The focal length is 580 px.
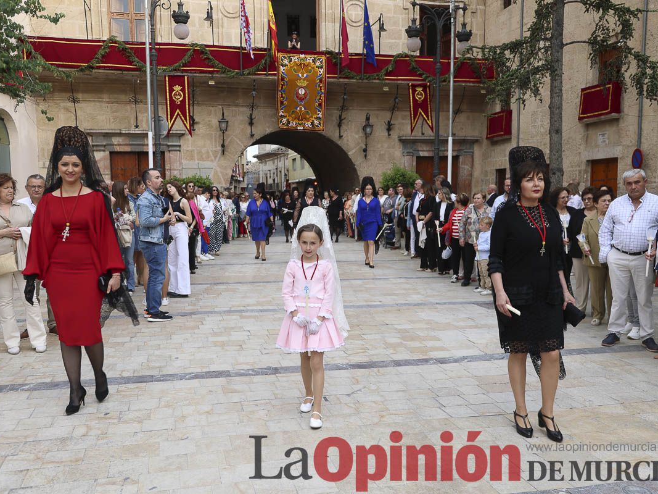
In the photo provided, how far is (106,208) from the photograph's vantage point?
438 centimetres

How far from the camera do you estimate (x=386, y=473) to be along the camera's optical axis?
3.43m

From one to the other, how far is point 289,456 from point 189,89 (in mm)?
18602

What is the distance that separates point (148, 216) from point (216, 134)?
47.7 ft

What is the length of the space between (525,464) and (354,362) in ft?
7.51

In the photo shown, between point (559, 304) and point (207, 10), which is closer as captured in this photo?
point (559, 304)

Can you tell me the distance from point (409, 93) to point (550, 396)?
19189 mm

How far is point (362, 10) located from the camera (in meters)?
21.9

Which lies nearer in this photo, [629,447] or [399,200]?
[629,447]

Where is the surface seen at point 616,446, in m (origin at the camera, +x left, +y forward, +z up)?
(-1.86, 3.79, -1.29)

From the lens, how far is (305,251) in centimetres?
414

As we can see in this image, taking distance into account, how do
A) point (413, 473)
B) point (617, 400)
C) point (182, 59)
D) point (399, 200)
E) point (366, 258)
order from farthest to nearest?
point (182, 59)
point (399, 200)
point (366, 258)
point (617, 400)
point (413, 473)

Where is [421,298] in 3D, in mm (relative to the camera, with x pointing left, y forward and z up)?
(-1434, 8984, -799)

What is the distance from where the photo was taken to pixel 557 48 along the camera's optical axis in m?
12.6

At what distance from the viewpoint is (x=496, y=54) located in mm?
13887

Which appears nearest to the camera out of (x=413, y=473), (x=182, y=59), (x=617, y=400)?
(x=413, y=473)

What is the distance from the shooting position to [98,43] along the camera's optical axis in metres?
18.2

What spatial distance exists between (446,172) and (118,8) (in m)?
13.7

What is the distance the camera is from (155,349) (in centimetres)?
603

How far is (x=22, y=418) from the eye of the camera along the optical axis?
416 centimetres

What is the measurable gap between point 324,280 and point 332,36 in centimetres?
1942

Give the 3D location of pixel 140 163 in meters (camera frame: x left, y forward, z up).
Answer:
(6.78, 20.60, 3.01)
